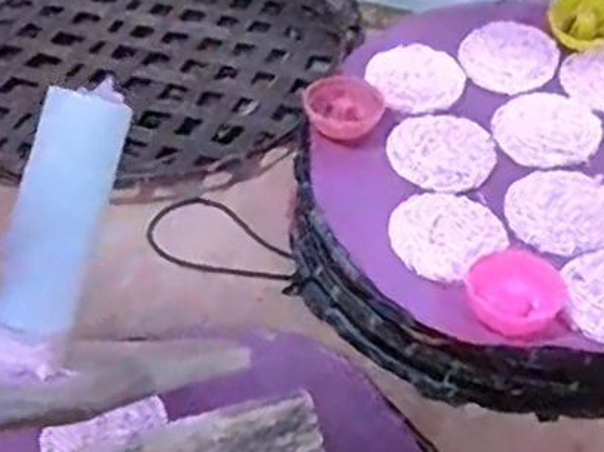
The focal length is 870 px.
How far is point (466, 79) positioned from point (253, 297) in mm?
249

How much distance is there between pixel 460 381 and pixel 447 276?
71 mm

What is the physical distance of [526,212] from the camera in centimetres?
61.5

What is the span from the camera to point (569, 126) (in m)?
0.67

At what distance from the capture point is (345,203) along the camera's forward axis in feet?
2.04

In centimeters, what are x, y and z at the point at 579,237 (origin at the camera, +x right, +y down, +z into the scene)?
(19.2, 0.8, 59.8)

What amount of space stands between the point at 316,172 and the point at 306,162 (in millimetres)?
16

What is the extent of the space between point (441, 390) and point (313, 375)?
0.09m

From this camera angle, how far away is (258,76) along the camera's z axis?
2.702 ft

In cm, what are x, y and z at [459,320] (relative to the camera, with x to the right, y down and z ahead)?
(10.1, 6.0, 55.6)

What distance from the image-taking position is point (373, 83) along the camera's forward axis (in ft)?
2.24

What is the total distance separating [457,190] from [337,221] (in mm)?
93

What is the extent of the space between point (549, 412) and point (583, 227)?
0.13 metres

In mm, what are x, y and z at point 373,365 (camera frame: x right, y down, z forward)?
(50, 96, 609)

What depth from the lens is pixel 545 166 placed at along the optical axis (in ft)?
2.11

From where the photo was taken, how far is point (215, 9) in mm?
892

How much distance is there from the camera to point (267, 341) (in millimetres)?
601

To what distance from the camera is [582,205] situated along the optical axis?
616 mm
